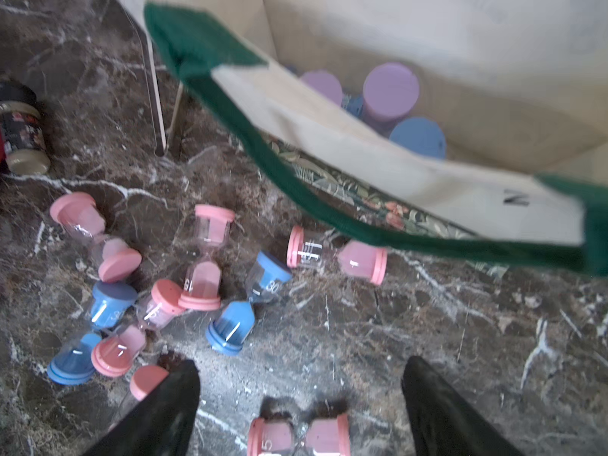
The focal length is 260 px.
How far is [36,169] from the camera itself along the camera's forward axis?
0.325 meters

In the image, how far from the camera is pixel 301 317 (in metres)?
0.291

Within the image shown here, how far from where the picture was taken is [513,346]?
26.9 centimetres

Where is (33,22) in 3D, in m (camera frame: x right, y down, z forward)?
(-0.396, -0.280, 0.367)

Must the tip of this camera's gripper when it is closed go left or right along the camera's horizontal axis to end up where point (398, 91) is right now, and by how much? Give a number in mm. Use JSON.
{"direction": "right", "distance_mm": 75}

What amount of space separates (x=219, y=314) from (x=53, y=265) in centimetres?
23.0

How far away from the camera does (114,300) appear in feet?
0.894

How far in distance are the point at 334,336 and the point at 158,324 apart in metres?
0.192

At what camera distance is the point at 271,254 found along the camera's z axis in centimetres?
30.2

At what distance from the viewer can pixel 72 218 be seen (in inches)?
11.48

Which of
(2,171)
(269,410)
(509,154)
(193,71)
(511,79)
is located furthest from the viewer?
(2,171)

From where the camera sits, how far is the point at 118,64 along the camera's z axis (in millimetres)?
346

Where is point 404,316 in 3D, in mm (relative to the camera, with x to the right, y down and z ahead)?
(110, 90, 281)

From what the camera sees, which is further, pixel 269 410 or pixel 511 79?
pixel 269 410

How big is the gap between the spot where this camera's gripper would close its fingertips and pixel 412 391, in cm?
3.9

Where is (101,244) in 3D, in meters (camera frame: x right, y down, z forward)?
(-0.231, 0.017, 0.287)

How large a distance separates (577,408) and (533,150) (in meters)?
0.243

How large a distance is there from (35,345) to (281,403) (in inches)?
12.44

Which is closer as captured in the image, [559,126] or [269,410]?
[559,126]

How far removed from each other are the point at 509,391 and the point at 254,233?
0.311 meters

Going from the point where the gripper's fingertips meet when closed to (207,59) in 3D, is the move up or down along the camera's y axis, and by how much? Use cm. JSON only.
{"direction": "up", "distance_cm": 10.9}

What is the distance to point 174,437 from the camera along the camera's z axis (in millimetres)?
79

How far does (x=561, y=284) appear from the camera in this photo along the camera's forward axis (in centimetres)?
27.1

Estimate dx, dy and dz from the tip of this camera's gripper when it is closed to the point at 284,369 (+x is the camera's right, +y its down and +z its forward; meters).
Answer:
(-0.022, 0.097, 0.191)

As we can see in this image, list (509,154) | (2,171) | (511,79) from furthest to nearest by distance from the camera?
(2,171)
(509,154)
(511,79)

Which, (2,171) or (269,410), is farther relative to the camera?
(2,171)

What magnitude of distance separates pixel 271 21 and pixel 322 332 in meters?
0.309
